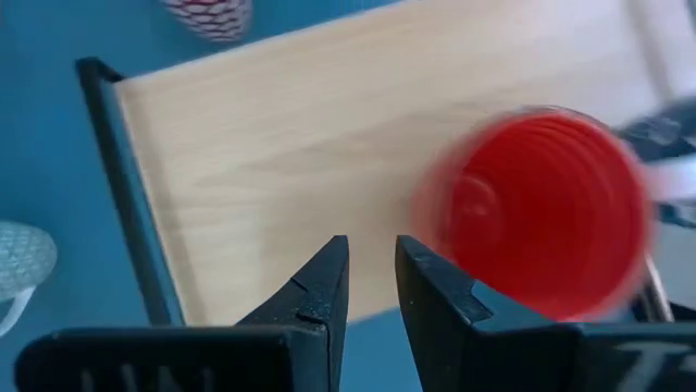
Please tell me the depth of the ribbed red mug at 544,212 as seen from the camera. 8.3in, roughly.
Please tell me the depth of point 89,107 as seen from the camera. 7.6in, roughly.
Please tell me the depth of point 63,310 as seen from the camera. 14.1in, roughly.
Please tell me the depth of point 215,283 as seen from the camera. 9.0in, roughly.
Please tell me the depth of point 401,25 as seen from the camera. 9.7in, roughly.
Please tell me the depth of point 169,162 as seen from the camera. 9.0in, roughly.
How far off is point 51,317 from whoever took this picture? Depth: 14.0in.
Range to point 578,88? Looks like 9.9in.
